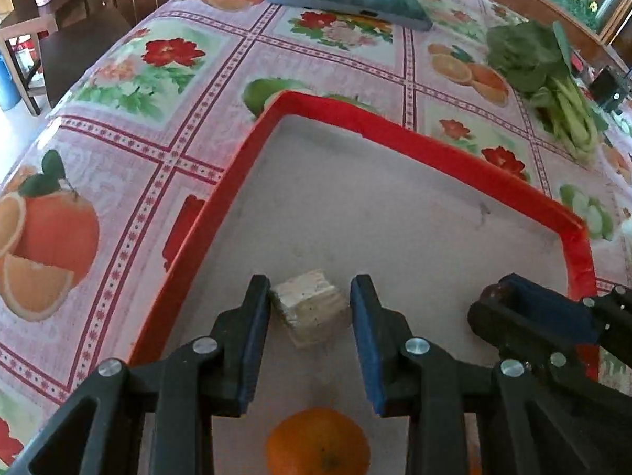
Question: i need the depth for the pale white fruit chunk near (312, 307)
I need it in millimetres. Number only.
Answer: 104

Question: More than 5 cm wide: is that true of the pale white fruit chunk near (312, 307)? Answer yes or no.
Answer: no

